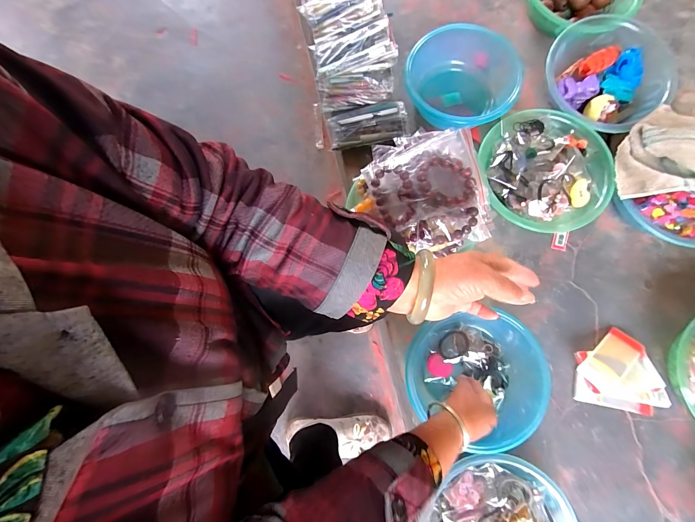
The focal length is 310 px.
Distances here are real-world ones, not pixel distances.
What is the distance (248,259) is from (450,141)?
0.350 meters

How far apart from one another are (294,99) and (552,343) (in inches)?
35.88

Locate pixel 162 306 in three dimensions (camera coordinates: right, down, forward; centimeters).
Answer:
(-12.1, 3.0, 20.2)

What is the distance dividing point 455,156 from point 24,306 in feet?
1.543

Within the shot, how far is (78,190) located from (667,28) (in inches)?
44.85

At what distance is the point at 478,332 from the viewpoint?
573 mm

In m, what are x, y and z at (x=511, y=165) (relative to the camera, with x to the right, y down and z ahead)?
(0.306, -0.179, 0.576)

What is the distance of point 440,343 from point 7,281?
0.562 m

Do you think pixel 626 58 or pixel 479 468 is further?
pixel 626 58

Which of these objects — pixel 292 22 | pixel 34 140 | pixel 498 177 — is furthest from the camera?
pixel 292 22

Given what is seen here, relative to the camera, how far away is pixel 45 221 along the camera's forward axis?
0.157 m

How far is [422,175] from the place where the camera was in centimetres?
45.4

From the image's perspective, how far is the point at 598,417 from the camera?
1.797 feet

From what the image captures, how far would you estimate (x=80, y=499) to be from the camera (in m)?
0.143

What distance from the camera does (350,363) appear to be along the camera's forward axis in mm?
764

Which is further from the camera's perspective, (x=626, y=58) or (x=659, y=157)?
(x=626, y=58)

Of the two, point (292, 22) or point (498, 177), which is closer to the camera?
point (498, 177)

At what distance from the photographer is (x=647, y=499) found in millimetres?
528

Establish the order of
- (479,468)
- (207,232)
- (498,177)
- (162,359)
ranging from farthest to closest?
(498,177) > (479,468) > (207,232) > (162,359)

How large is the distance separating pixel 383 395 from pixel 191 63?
1.153 meters

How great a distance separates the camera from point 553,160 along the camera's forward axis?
0.561 meters

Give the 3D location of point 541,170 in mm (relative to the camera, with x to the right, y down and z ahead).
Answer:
(354, -165, 563)

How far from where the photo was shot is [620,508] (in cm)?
52.7
